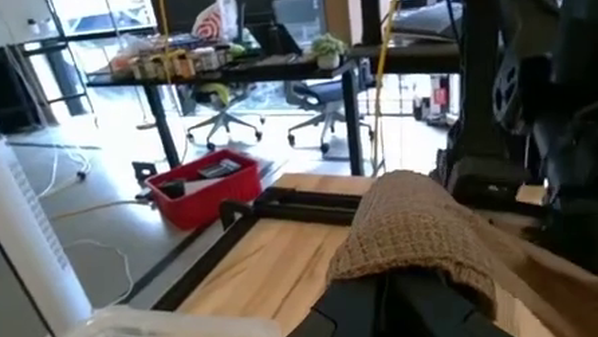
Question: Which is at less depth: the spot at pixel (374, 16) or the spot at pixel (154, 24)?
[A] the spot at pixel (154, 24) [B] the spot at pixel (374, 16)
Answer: [B]

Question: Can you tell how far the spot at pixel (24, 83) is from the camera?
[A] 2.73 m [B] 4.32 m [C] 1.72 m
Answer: [B]

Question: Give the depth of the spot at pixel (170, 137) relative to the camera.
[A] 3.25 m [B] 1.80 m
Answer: [A]

